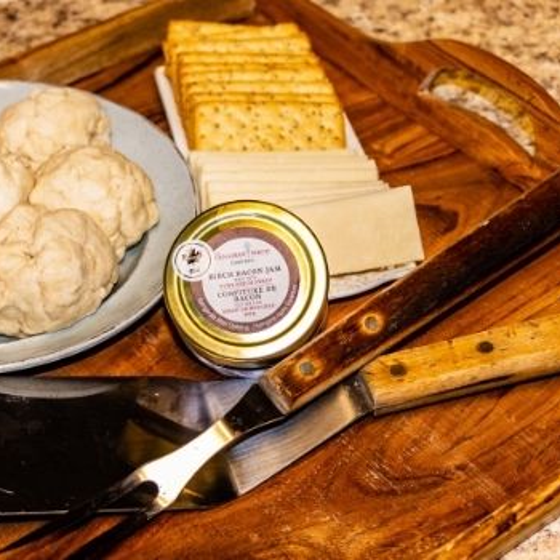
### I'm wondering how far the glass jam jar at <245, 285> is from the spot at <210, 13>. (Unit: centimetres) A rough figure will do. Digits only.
22

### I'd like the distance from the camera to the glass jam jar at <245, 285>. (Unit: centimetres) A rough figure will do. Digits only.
73

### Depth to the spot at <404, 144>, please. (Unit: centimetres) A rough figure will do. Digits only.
82

